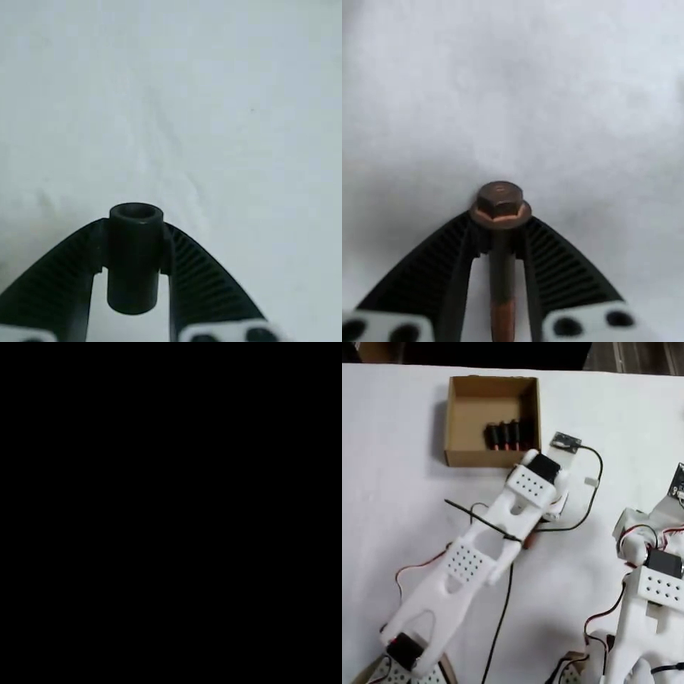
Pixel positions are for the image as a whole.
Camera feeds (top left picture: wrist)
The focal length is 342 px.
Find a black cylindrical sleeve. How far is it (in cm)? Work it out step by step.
Pixel: (135, 266)
Edge pixels: (135, 203), (135, 314)
Span in pixels = 314 − 203 = 111 px
Real span ≈ 4.1 cm
Depth = focal length × real span / span in pixels = 342 × 4.1 / 111 = 12.6 cm
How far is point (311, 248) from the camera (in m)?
0.180
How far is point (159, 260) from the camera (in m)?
0.126
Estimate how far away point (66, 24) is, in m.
0.230
